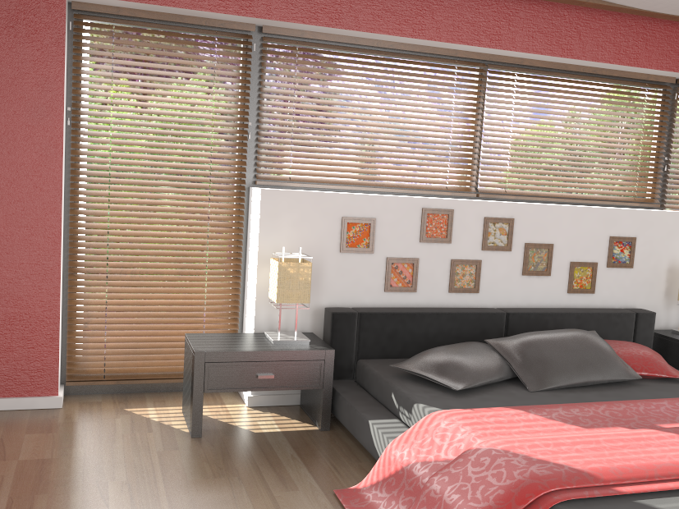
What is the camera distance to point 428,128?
14.7ft

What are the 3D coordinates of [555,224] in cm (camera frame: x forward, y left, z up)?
(450, -133, 18)

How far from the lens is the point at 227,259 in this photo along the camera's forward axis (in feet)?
13.7

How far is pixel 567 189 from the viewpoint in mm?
4837

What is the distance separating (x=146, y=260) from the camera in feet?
13.2

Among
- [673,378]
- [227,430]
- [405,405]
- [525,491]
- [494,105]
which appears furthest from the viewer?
[494,105]

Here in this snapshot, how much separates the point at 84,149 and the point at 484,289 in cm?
243

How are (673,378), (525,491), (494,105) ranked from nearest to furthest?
(525,491) → (673,378) → (494,105)

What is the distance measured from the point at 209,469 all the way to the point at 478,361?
54.9 inches

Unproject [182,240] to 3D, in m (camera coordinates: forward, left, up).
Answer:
(4.08, 0.88, 0.08)

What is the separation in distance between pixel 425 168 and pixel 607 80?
4.68 feet

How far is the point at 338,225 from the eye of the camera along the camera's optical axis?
4.06m

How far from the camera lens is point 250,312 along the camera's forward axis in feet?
13.3

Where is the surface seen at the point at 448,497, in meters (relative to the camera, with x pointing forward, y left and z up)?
(2.49, -0.37, -0.83)

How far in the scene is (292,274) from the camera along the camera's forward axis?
12.1 ft

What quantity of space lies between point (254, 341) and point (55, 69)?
168 cm

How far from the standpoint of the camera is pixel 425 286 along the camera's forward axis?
428cm

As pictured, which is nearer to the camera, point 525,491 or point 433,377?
point 525,491

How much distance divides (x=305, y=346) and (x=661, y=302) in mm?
2565

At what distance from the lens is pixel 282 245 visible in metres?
3.97

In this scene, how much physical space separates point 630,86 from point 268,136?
254 centimetres

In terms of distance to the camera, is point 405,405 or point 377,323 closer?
point 405,405

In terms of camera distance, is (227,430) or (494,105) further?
(494,105)
